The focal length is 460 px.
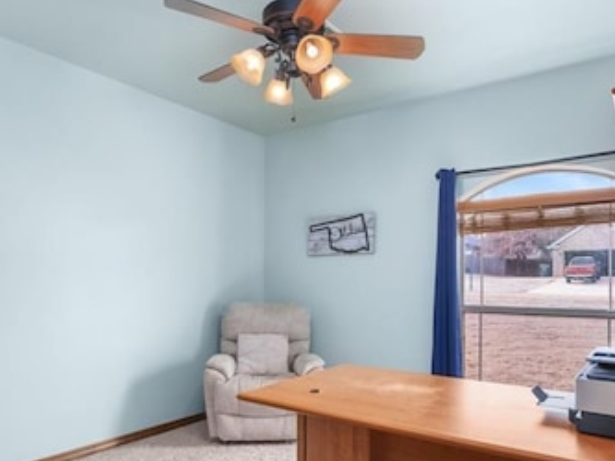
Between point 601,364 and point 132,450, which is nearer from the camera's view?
point 601,364

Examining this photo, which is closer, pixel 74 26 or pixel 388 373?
pixel 388 373

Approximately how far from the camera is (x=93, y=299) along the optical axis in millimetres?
3214

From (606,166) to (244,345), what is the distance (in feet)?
9.63

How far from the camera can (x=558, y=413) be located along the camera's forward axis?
1.53 meters

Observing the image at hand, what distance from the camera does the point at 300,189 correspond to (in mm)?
4435

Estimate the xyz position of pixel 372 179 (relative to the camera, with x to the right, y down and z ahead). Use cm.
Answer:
(55, -41, 400)

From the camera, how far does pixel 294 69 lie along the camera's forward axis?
2412 mm

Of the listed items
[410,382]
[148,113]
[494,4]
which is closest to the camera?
[410,382]

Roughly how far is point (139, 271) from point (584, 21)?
10.8 ft

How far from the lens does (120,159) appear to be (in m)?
3.46

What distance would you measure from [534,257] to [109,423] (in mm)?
3302

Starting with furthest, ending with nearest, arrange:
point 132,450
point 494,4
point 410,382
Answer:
point 132,450 > point 494,4 > point 410,382

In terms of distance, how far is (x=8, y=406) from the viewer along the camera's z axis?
2.70 m

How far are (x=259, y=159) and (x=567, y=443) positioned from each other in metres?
3.85

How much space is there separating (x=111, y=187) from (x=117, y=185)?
0.05 metres

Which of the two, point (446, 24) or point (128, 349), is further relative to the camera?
point (128, 349)

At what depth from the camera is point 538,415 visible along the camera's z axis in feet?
5.04

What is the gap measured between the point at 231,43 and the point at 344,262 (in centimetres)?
198

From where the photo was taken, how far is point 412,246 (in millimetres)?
3727

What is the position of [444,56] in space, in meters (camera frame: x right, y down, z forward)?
(0.88, -1.10, 3.09)

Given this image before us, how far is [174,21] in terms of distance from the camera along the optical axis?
2.70 metres

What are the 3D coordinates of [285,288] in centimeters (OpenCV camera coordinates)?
(-22, 59, 445)
